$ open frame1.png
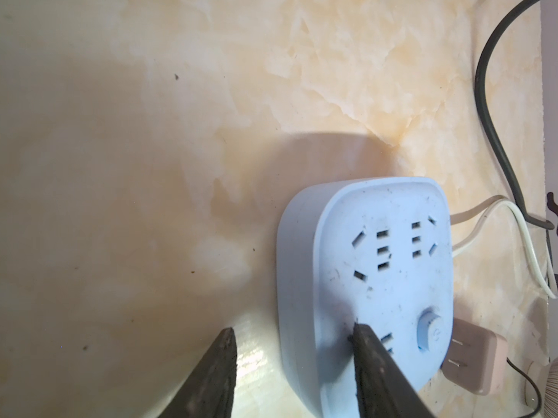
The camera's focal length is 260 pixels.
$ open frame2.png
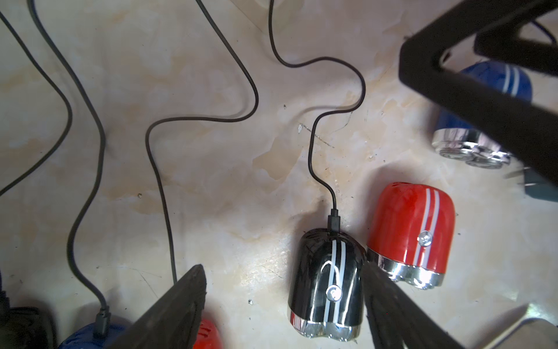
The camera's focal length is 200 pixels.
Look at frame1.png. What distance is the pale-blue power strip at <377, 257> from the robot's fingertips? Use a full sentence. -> Distance from the claw tips to the pale-blue power strip at <377, 257> is estimated at 1.9 inches.
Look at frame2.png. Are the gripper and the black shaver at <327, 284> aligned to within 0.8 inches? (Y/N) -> N
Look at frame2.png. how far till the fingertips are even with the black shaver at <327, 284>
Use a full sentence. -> Depth-wise, along the approach, the black shaver at <327, 284> lies in front of the fingers by 1.0 inches.
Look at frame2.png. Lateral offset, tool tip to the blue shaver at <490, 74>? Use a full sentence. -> I need to move sideways to line up with the blue shaver at <490, 74>, and the move is 6.0 inches to the right.
